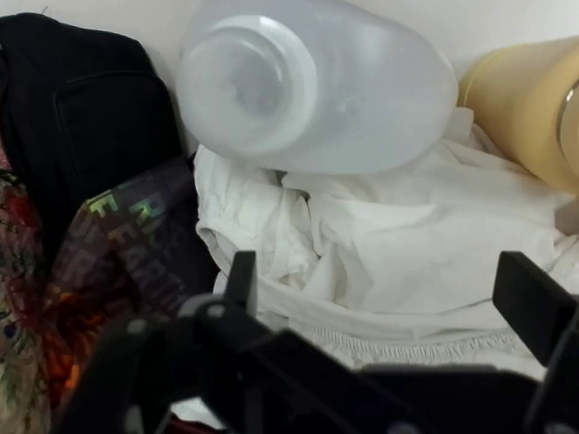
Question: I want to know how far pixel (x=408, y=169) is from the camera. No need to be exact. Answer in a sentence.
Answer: Along the camera's viewing axis, pixel (x=408, y=169) is 28 cm out.

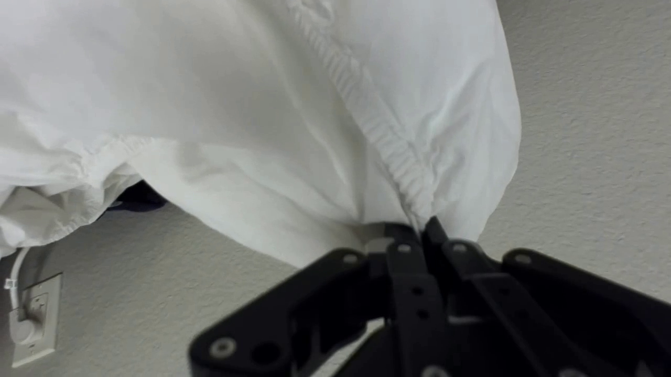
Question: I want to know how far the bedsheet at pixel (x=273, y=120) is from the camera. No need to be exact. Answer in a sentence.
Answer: Along the camera's viewing axis, the bedsheet at pixel (x=273, y=120) is 15 cm out.

